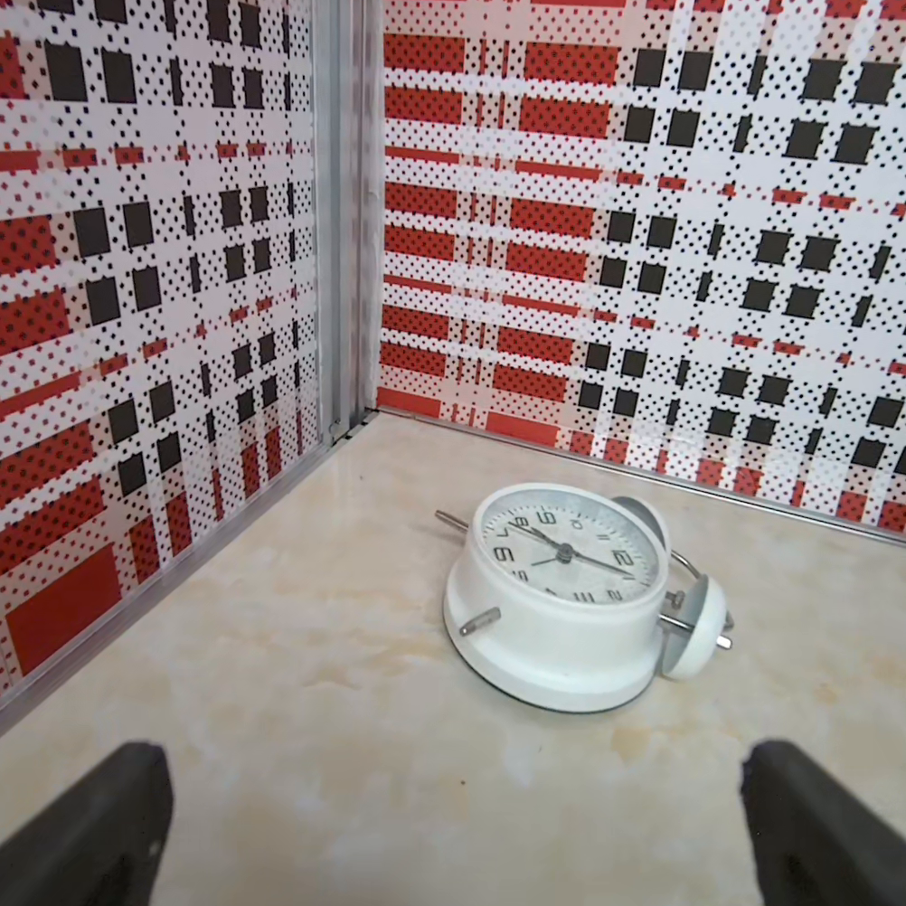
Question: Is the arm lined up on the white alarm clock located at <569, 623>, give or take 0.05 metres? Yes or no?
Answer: No

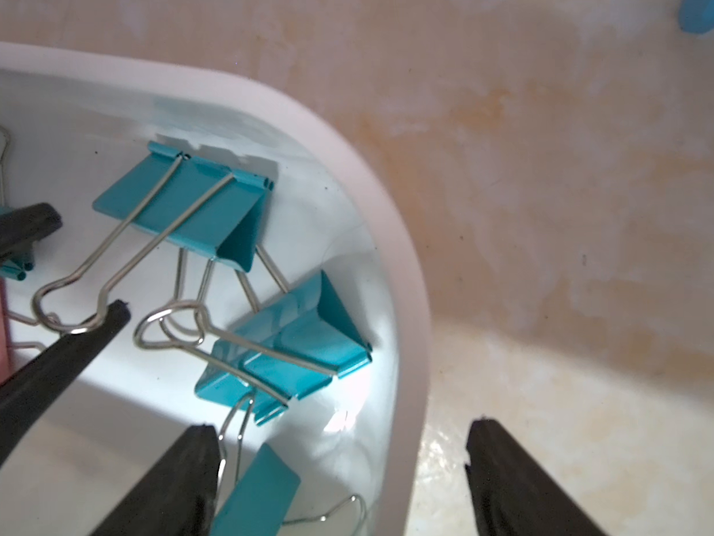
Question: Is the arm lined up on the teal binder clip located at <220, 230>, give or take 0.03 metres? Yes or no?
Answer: No

